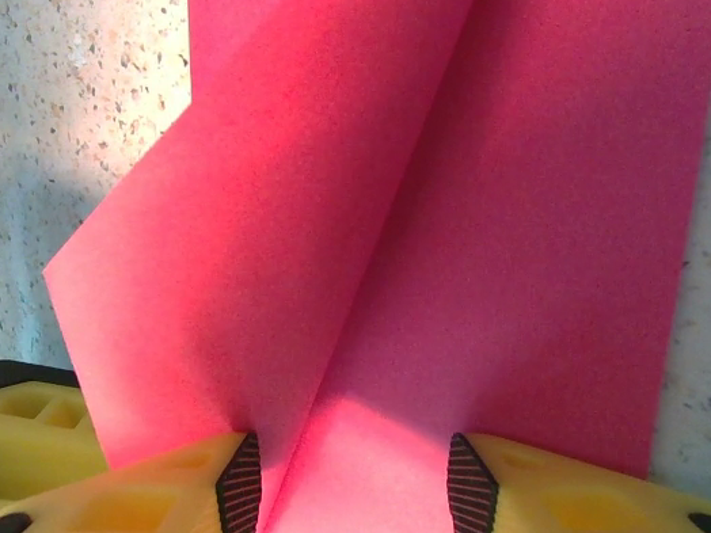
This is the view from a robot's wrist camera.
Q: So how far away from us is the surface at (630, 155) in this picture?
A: around 0.068 metres
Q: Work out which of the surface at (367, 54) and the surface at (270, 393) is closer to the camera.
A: the surface at (367, 54)
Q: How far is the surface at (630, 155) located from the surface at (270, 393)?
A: around 0.068 metres
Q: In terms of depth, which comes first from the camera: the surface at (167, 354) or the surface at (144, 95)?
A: the surface at (167, 354)
